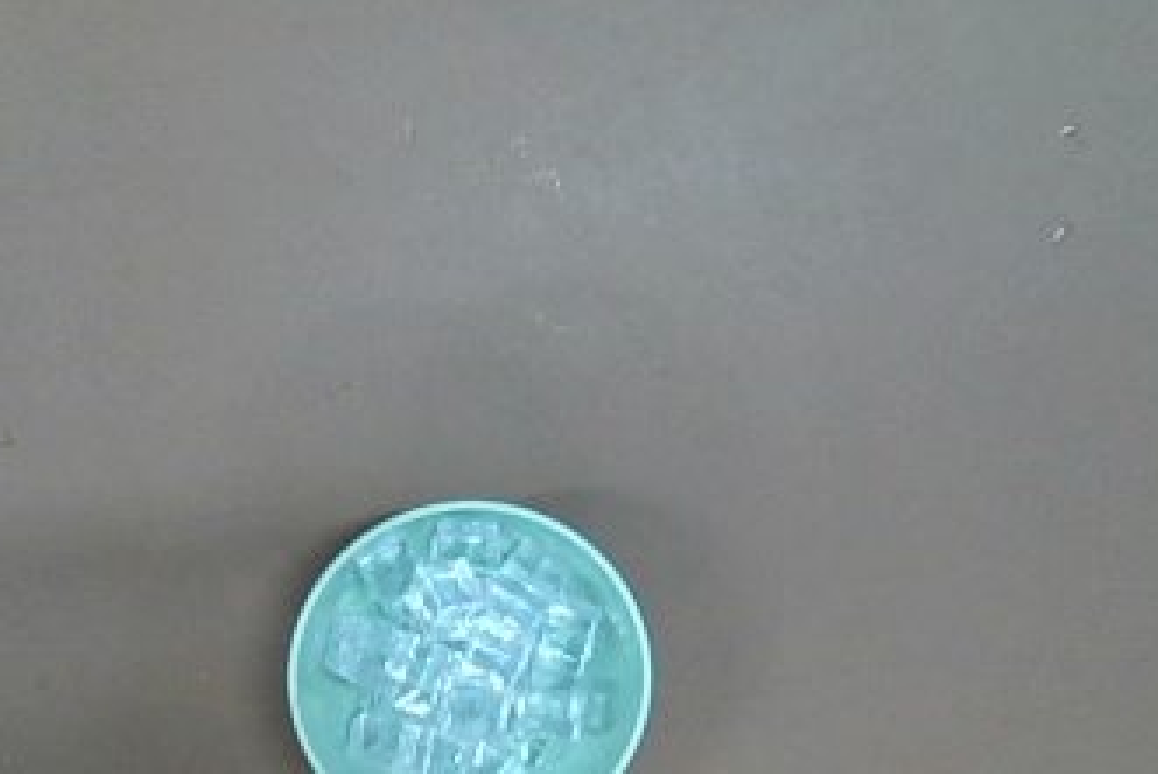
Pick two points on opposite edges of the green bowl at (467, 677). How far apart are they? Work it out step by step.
Physical size ≈ 13.5 cm
Endpoints: (288, 677), (652, 677)
Apparent size = 652 - 288 = 364 px
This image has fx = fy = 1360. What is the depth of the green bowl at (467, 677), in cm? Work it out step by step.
Depth = focal length * physical size / apparent size = 1360 * 13.5 / 364 = 50.4 cm
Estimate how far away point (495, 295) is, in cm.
52.8
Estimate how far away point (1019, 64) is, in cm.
51.5
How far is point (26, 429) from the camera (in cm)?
53.4
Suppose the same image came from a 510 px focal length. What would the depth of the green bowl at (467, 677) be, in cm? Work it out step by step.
Depth = focal length * physical size / apparent size = 510 * 13.5 / 364 = 18.9 cm
